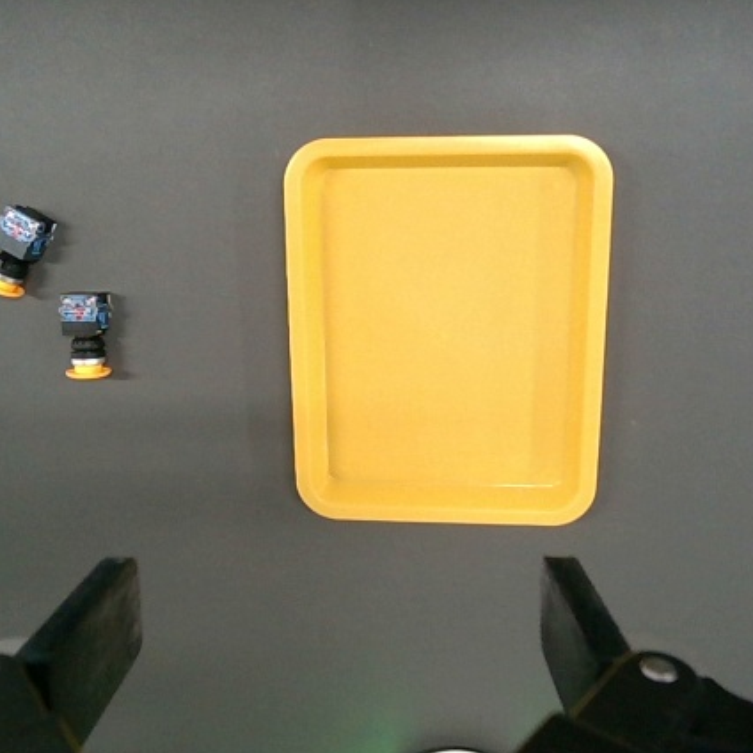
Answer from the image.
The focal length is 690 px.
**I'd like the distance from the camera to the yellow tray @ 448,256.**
Approximately 59.5 cm.

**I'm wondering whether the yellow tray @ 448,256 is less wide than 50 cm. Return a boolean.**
true

